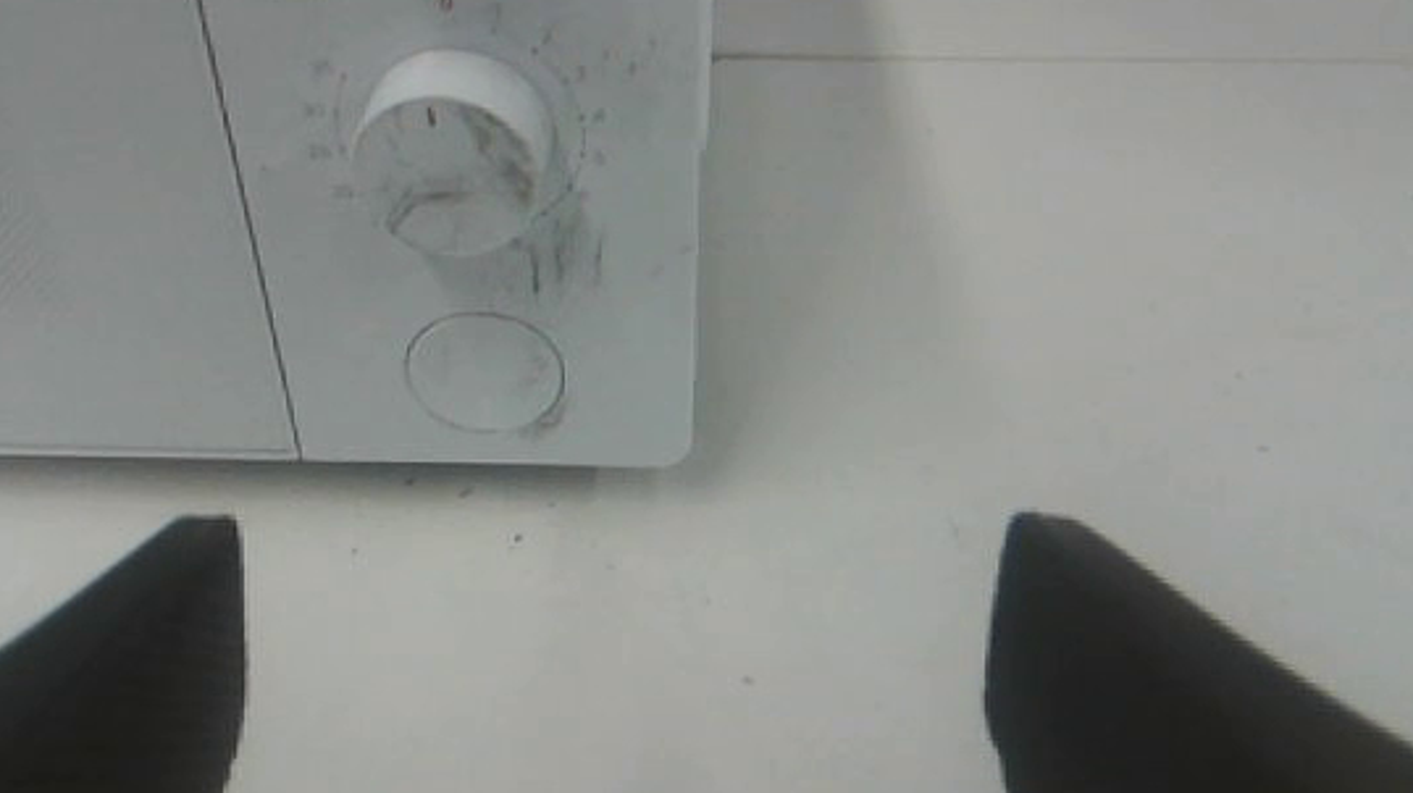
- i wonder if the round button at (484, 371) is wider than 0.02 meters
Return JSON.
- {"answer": true}
